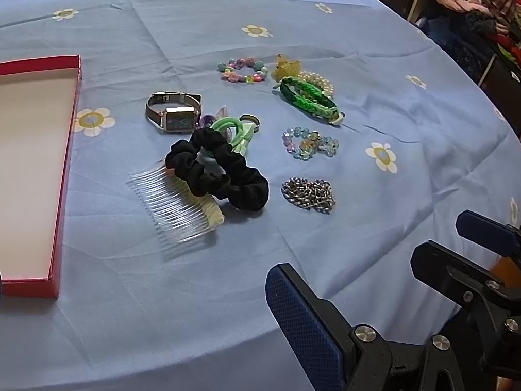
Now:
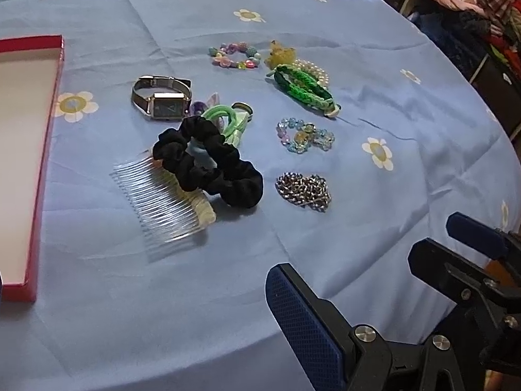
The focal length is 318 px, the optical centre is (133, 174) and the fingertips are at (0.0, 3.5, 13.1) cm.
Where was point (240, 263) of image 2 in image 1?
[247, 262]
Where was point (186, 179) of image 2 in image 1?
[196, 185]
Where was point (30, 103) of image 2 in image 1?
[51, 119]
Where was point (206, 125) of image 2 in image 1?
[215, 135]
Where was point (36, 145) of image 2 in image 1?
[58, 157]
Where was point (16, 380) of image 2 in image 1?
[38, 369]
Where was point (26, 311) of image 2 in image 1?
[49, 306]
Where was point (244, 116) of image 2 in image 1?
[251, 126]
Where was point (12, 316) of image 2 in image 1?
[36, 310]
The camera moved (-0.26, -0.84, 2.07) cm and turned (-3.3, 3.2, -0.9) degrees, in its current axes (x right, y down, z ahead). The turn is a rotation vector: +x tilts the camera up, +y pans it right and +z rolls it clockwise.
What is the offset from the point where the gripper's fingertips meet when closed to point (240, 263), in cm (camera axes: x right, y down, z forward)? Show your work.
In image 1: (247, 262)
Lens distortion: large, but it has little effect on this depth
Without the rotation = (247, 262) rotated by (3.3, -3.2, 0.9) degrees = (225, 243)
Parallax in y = 243 - 263 = -20 px
Pixels from centre = 243 - 174 = 69 px
Depth = (focal length * move down - pixels from centre * move ahead) / parallax = (318 * (-0.84) - 69 * 2.07) / (-20) = (-267.12 - 142.83) / (-20) = -409.95 / (-20) = 20.5 cm
Right of the camera ~ 7.4 cm
Down from the camera ~ 6.1 cm
Offset = (right, down, depth) - fingertips = (7.4, 6.1, 20.5) - (0.0, 3.5, 13.1) = (7.4, 2.6, 7.4) cm
Between the fingers? no
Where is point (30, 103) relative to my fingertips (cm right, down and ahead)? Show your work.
In image 1: (51, 119)
Lens distortion: small
Without the rotation = (51, 119) rotated by (3.3, -3.2, 0.9) degrees = (32, 97)
Parallax in y = 97 - 103 = -6 px, too small to triangulate
Estimated depth ~ 29.6 cm
Right of the camera ~ -10.1 cm
Down from the camera ~ -7.0 cm
Offset = (right, down, depth) - fingertips = (-10.1, -7.0, 29.6) - (0.0, 3.5, 13.1) = (-10.1, -10.5, 16.5) cm
Between the fingers? no
